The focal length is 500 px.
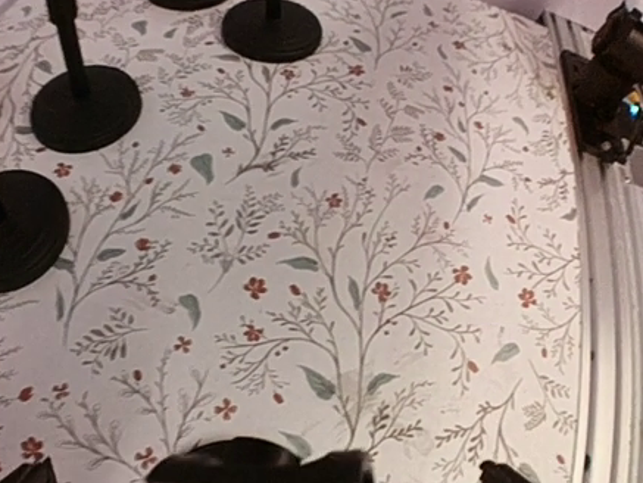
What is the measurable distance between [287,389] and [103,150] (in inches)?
10.25

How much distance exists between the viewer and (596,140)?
0.522 m

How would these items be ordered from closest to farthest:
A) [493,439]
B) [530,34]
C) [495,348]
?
[493,439] < [495,348] < [530,34]

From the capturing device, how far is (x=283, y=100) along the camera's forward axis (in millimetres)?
475

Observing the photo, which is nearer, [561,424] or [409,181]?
[561,424]

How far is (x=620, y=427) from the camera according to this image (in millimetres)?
354

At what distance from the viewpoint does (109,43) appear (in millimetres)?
488

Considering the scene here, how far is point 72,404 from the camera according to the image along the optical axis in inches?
11.67

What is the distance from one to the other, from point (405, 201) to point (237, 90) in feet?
0.639

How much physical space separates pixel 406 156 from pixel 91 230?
0.941ft

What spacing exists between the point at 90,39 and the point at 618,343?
620mm

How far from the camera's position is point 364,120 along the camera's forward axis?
0.478 meters

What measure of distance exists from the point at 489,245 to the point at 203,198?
0.248 metres

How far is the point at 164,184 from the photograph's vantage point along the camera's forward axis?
0.400m

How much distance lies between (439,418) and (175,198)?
0.874 ft

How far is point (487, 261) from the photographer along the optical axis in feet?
1.363

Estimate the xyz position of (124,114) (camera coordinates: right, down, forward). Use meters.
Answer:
(-0.177, -0.117, 0.421)

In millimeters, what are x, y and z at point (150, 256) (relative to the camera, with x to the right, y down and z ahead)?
(-129, 12, 364)

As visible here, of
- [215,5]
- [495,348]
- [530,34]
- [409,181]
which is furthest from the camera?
[530,34]

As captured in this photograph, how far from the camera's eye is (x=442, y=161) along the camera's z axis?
1.534 ft

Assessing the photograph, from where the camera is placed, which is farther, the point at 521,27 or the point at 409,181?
the point at 521,27

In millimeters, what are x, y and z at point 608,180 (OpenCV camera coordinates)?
(326, -68, 504)
